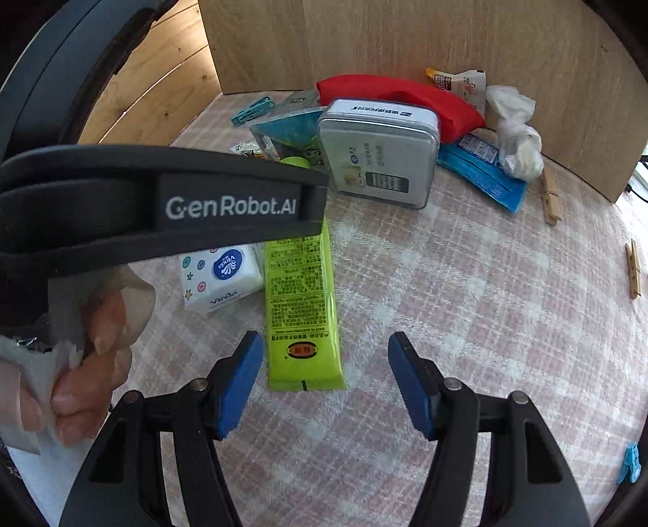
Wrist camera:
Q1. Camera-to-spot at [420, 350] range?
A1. 5.0 in

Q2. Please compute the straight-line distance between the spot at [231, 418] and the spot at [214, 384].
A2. 0.5 in

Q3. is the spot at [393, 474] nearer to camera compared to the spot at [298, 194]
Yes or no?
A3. No

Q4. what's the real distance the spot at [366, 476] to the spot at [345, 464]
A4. 0.6 in

